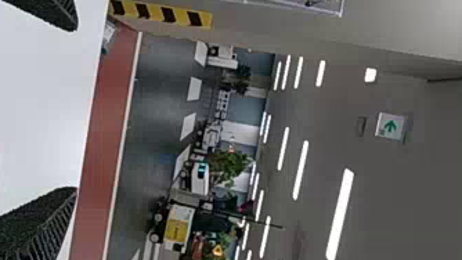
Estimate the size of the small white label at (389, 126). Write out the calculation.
True span ≈ 22.1 cm
Opposite edges: (378, 124), (403, 129)
Apparent span = √((403 − 378)² + (129 − 124)²) = 25 px
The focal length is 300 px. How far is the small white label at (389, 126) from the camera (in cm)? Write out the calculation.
Distance from the camera = focal length × true span ÷ apparent span = 300 × 22.1 ÷ 25 = 265.2 cm
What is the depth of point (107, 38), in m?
2.046
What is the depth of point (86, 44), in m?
0.496
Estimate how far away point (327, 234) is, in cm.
424.0
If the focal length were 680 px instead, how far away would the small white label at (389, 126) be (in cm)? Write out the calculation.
Distance from the camera = focal length × true span ÷ apparent span = 680 × 22.1 ÷ 25 = 601.1 cm
